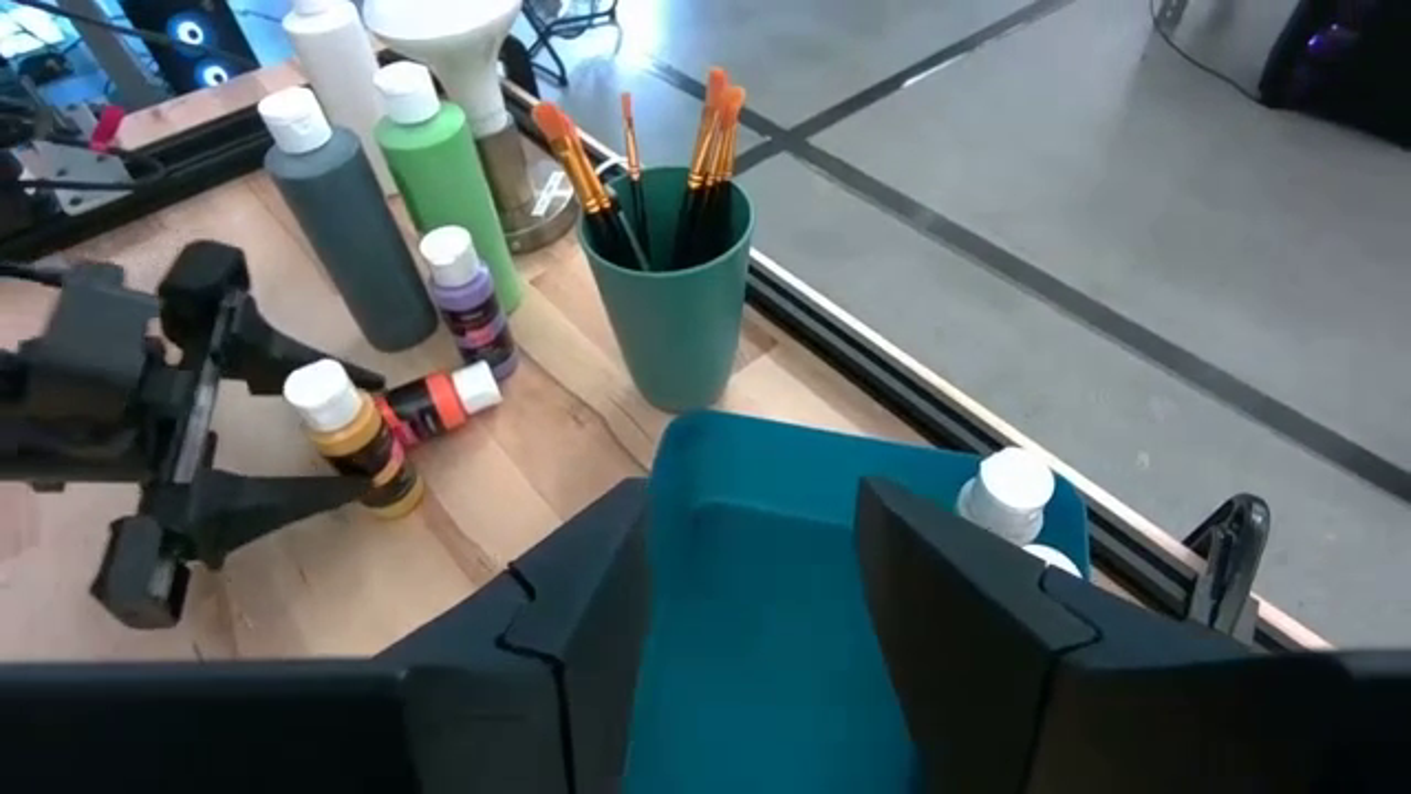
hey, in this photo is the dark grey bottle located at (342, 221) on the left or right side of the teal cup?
Left
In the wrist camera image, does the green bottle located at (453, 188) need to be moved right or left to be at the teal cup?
Right
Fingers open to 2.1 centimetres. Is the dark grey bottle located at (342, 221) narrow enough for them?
No
